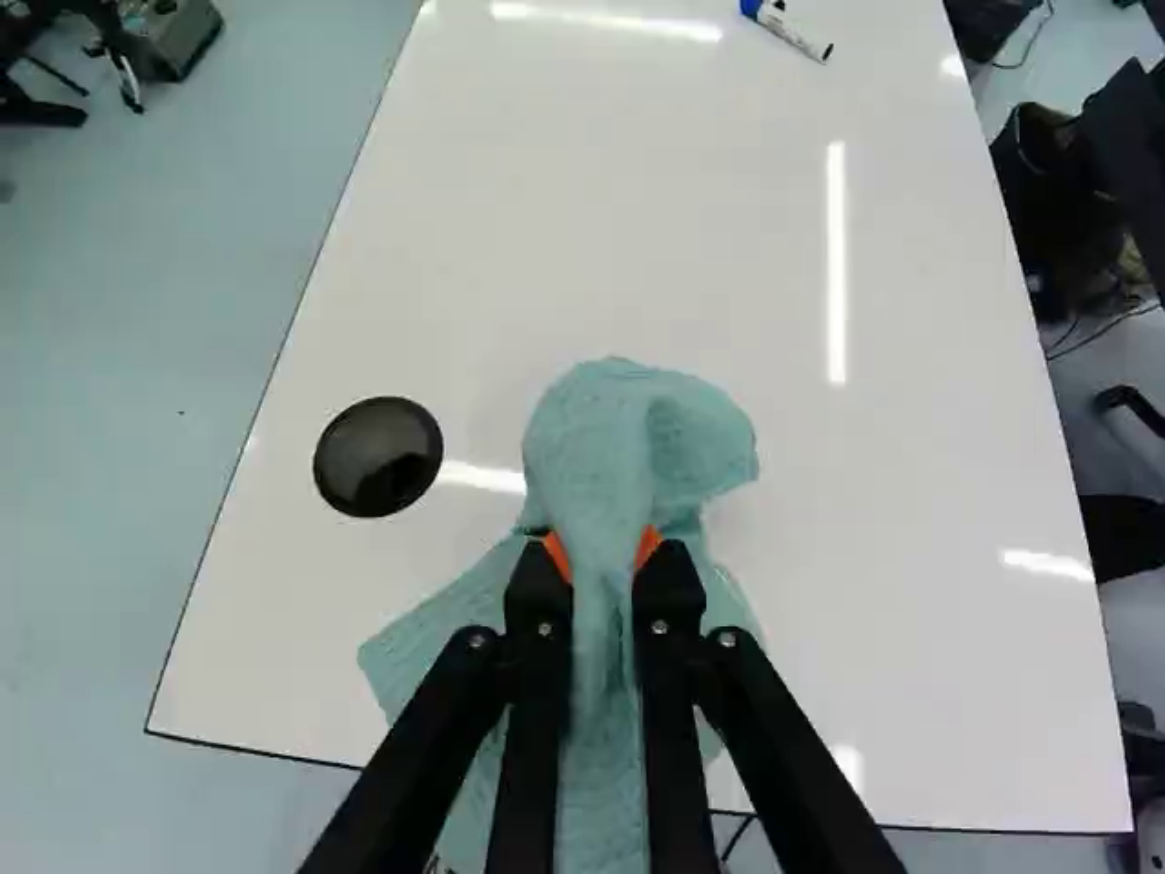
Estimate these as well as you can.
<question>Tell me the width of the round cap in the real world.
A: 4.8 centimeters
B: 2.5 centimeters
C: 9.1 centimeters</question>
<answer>C</answer>
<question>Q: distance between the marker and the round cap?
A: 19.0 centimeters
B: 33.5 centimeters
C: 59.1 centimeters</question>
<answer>C</answer>
